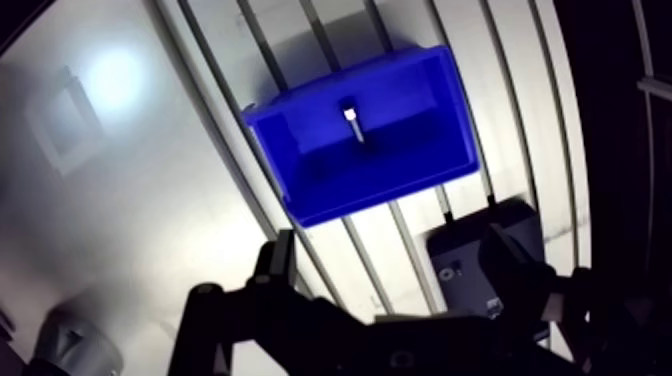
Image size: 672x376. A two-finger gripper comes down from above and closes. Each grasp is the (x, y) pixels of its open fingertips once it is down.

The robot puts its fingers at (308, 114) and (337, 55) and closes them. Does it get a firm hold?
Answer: No

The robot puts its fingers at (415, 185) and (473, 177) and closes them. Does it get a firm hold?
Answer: No

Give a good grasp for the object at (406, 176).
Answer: [[316, 60], [335, 107]]

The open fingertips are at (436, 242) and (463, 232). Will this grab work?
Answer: No

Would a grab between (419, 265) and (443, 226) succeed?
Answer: No

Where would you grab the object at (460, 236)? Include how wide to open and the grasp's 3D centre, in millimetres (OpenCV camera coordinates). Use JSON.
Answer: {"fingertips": [[418, 250], [480, 222]], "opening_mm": 73, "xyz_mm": [134, 47, 386]}

